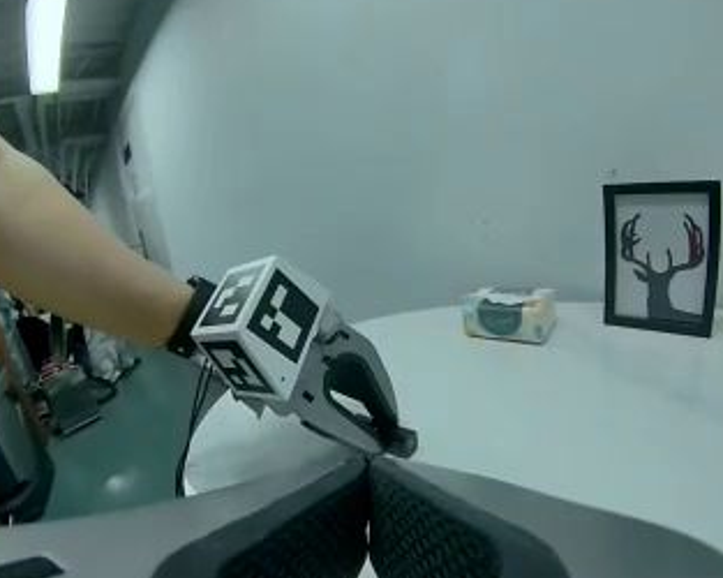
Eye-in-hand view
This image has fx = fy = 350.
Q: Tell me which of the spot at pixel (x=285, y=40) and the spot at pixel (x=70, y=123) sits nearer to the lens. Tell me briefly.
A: The spot at pixel (x=285, y=40).
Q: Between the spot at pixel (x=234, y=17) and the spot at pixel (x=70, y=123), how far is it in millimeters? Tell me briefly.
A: ~2915 mm
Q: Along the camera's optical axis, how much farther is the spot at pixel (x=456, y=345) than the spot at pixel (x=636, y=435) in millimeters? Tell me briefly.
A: About 255 mm.
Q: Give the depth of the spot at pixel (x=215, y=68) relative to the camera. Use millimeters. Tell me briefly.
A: Maybe 1207 mm.
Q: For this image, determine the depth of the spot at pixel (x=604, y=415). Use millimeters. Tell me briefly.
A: Close to 288 mm.
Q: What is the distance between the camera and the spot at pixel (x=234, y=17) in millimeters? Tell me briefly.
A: 1035 mm from the camera.
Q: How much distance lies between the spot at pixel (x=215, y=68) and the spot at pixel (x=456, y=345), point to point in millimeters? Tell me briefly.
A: Straight line: 1397 mm.
